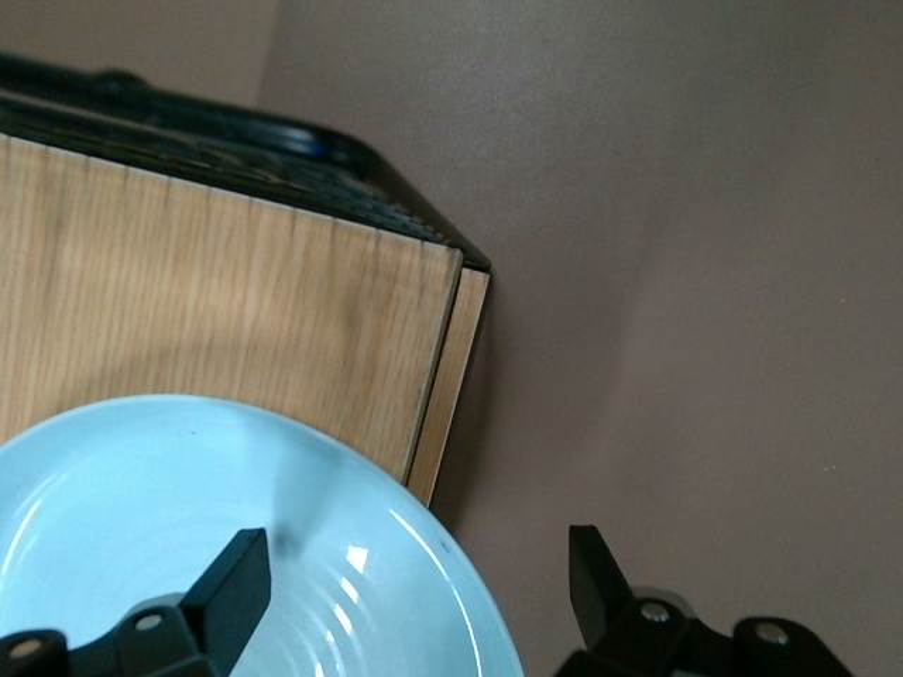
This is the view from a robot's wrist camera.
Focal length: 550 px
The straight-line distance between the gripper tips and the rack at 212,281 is 9.7 cm.
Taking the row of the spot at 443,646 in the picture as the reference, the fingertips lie above it.
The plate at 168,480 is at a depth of 15.2 cm.
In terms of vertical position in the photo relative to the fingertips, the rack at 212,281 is further up.
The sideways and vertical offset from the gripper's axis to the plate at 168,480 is 7.0 cm left and 2.2 cm up.
